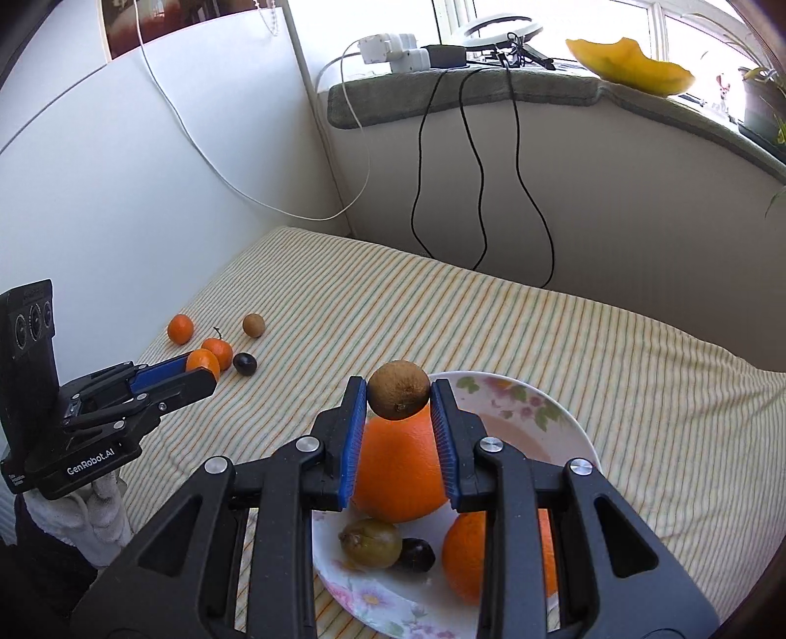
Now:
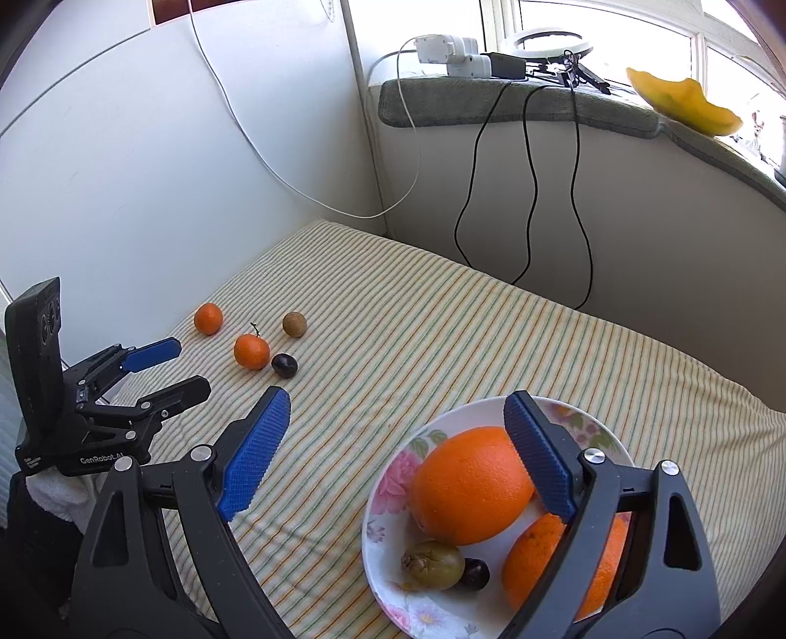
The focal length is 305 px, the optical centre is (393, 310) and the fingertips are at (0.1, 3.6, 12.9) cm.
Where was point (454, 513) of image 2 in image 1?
[385, 490]
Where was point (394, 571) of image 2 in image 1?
[335, 549]
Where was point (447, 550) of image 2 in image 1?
[383, 527]
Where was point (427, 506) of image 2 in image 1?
[357, 484]
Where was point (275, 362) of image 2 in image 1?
[236, 362]
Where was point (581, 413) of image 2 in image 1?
[524, 386]
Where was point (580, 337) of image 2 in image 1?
[529, 312]
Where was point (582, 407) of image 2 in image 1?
[532, 379]
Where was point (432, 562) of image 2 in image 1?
[366, 539]
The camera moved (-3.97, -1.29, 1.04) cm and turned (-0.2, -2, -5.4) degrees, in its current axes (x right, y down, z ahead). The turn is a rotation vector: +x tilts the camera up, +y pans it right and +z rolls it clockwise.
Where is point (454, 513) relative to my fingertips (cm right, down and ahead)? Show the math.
In image 1: (385, 490)
Lens distortion: too large to triangulate
Depth ≈ 11.4 cm
Right of the camera ≈ 2.8 cm
Down from the camera ≈ 9.2 cm
Offset = (right, down, depth) - fingertips = (2.8, 9.2, 11.4) - (0.1, 3.6, 12.9) = (2.7, 5.6, -1.5) cm
Would closing now pinch that exact spot? no
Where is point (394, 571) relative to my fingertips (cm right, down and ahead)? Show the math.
In image 1: (335, 549)
Lens distortion: too large to triangulate
Depth ≈ 12.1 cm
Right of the camera ≈ 0.1 cm
Down from the camera ≈ 14.3 cm
Offset = (right, down, depth) - fingertips = (0.1, 14.3, 12.1) - (0.1, 3.6, 12.9) = (0.0, 10.7, -0.8) cm
Would closing now pinch that exact spot? no
